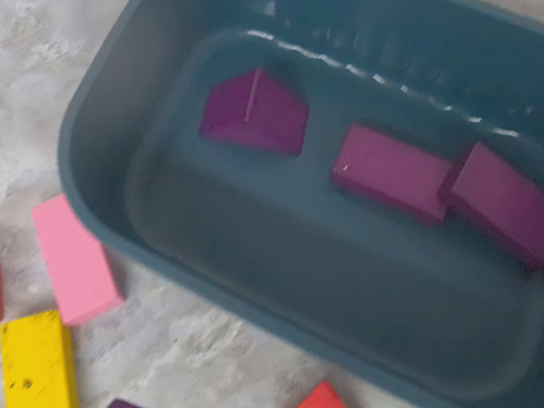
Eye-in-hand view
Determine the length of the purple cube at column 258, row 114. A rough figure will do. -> 56mm
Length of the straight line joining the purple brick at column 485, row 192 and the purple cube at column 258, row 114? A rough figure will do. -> 117mm
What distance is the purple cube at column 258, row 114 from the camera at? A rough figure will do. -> 283mm
